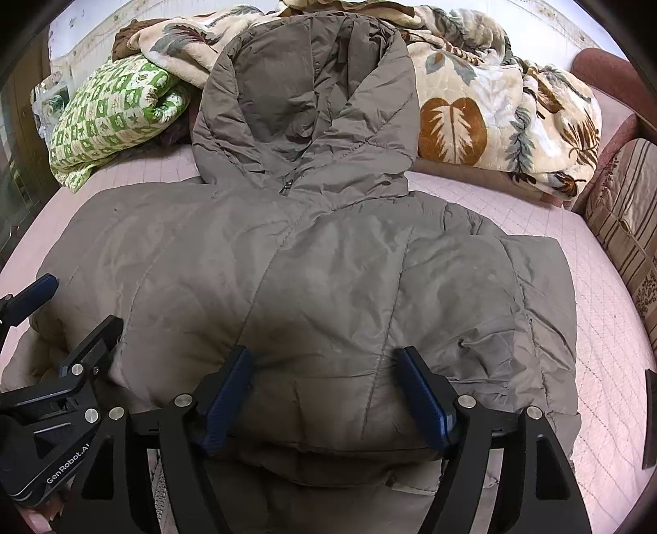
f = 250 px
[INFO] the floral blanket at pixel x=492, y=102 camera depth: 242 millimeters.
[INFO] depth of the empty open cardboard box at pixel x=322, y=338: Not visible.
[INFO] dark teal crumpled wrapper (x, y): No dark teal crumpled wrapper visible.
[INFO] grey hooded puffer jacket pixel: x=311, y=263
